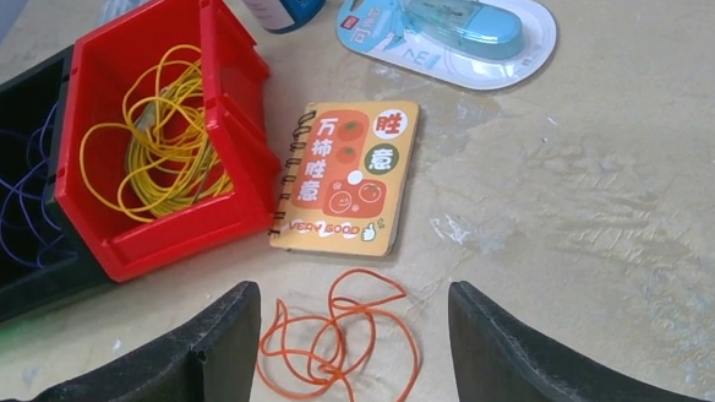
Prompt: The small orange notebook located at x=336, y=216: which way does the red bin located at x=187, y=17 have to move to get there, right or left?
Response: right

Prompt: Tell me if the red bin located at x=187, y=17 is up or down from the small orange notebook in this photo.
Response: up

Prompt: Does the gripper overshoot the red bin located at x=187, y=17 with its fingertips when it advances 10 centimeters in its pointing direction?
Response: nope

